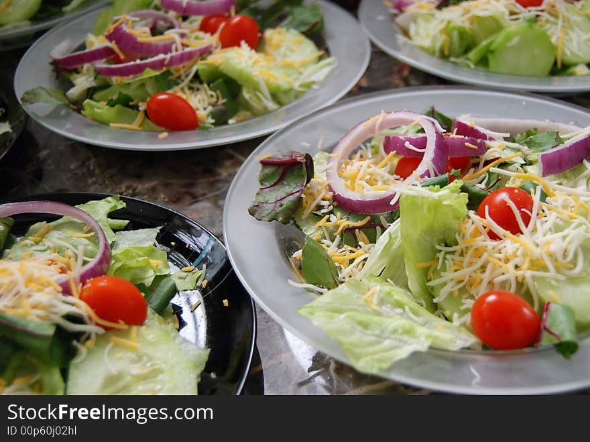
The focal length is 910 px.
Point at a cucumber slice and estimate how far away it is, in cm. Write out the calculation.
Position in the image: (139, 364)
Edge pixels: (68, 373), (208, 353)
Size in the image = sqrt((208 - 68)^2 + (373 - 353)^2) = 141 px
Actual size: about 5.2 cm
Distance from the camera = focal length * actual size / size in the image = 910 * 5.2 / 141 = 33.6 cm
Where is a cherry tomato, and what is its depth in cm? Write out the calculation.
Position in the image: (504, 320)
Edge pixels: (472, 307), (537, 335)
Size in the image = sqrt((537 - 472)^2 + (335 - 307)^2) = 71 px
Actual size: about 2.5 cm
Distance from the camera = focal length * actual size / size in the image = 910 * 2.5 / 71 = 32.0 cm
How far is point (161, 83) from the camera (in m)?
0.511
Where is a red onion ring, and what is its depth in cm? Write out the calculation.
Position in the image: (369, 131)
Edge pixels: (331, 191), (440, 127)
Size in the image = sqrt((440 - 331)^2 + (191 - 127)^2) = 126 px
Actual size: about 5.5 cm
Distance from the camera = focal length * actual size / size in the image = 910 * 5.5 / 126 = 39.7 cm
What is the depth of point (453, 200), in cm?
34.9
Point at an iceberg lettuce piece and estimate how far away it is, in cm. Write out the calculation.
Position in the image: (381, 323)
Edge pixels: (301, 307), (477, 343)
Size in the image = sqrt((477 - 301)^2 + (343 - 307)^2) = 180 px
Actual size: about 6.6 cm
Distance from the camera = focal length * actual size / size in the image = 910 * 6.6 / 180 = 33.4 cm
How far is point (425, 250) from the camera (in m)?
0.357
